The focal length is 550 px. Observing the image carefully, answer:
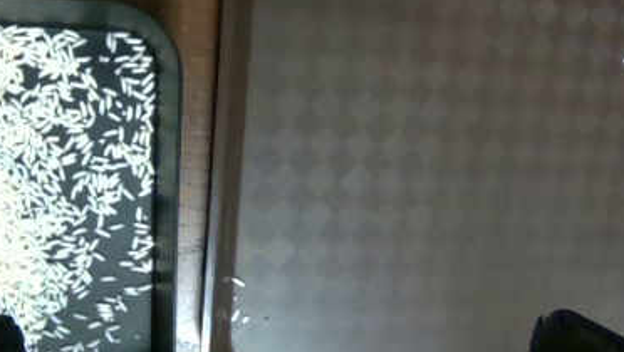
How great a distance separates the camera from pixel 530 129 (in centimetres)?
28.4

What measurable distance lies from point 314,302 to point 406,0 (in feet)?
0.495

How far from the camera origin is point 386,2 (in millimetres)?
249

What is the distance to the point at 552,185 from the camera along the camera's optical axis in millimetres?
295

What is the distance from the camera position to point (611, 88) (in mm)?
292

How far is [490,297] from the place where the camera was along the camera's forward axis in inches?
11.79

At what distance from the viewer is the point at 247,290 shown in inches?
10.27

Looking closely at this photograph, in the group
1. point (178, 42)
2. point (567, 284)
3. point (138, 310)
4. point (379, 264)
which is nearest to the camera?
point (178, 42)

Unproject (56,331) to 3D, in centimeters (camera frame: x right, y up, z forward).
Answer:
(-11.5, -6.9, 23.9)

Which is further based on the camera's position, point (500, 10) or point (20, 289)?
point (500, 10)

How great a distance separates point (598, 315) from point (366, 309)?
14.2cm

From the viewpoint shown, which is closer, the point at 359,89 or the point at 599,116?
the point at 359,89

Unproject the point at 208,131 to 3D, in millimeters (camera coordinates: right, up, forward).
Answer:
(-46, 20, 240)

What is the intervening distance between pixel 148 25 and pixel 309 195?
0.345ft

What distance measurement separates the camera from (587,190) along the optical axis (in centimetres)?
30.2

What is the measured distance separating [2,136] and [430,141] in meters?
0.193

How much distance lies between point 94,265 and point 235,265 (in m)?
0.063

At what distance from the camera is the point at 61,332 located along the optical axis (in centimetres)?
24.0

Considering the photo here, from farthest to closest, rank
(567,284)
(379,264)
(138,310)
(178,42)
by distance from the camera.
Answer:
(567,284) → (379,264) → (138,310) → (178,42)

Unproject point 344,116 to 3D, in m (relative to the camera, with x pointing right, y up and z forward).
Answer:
(0.015, 0.028, 0.255)

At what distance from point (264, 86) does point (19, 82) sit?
0.102 metres

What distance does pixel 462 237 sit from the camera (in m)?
0.286

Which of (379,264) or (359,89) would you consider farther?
(379,264)
